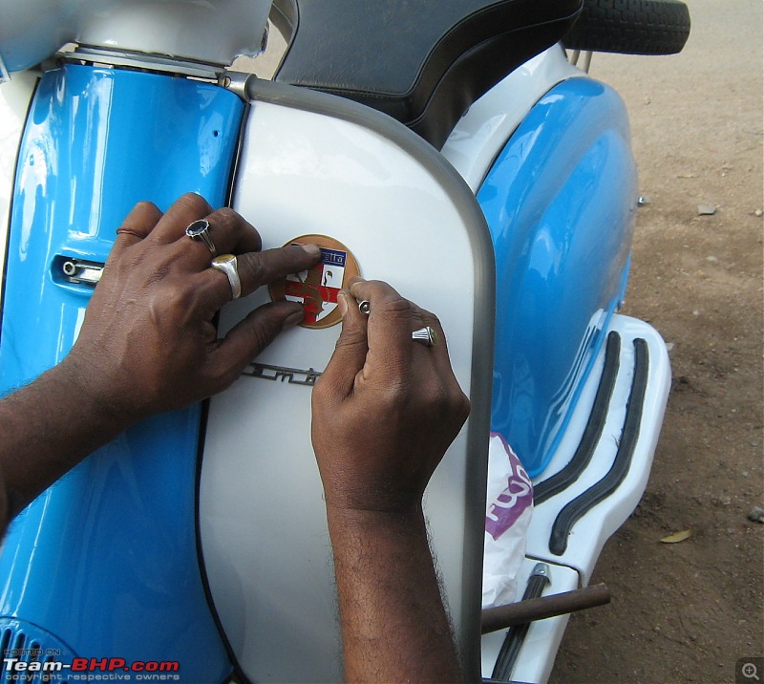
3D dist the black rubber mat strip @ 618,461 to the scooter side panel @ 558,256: 26.1 centimeters
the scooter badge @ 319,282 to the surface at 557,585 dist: 40.3 centimeters
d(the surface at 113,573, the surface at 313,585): 15.7 centimeters
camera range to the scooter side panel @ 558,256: 116.7 centimeters
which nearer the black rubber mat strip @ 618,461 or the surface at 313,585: the surface at 313,585
